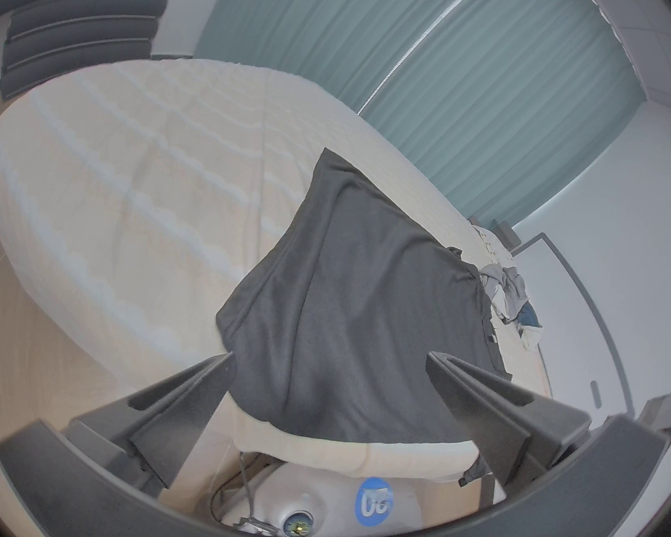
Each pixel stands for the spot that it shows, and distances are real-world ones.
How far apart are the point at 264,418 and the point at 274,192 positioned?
0.233 metres

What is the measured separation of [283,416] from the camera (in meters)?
0.134

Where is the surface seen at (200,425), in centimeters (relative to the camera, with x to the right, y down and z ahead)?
(-5.2, 6.2, 6.1)

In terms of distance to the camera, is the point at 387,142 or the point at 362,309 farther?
the point at 387,142

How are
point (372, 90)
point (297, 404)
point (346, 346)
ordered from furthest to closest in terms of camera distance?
1. point (372, 90)
2. point (346, 346)
3. point (297, 404)

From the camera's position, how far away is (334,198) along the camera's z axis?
30.0cm

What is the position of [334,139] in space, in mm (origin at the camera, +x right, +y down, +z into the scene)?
(0, -342, 497)

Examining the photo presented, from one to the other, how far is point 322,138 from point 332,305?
42.3 centimetres

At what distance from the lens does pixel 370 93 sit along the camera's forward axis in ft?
4.032

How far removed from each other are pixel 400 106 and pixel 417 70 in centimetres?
29.9

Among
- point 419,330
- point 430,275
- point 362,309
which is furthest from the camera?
point 430,275

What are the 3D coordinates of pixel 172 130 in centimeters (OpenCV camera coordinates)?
(-20.2, -16.9, 18.3)

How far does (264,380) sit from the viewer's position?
0.135 meters

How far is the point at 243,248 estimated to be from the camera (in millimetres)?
178

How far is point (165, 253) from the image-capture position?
0.431 ft

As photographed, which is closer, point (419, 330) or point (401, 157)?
point (419, 330)

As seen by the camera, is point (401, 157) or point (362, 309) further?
point (401, 157)

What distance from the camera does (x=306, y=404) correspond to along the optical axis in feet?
0.480

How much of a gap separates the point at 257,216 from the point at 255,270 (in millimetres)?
62

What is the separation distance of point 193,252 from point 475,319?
21.56 inches

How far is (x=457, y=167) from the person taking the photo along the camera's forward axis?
144.6 cm

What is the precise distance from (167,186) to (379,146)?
88.8 cm

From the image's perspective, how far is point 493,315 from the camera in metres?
0.598
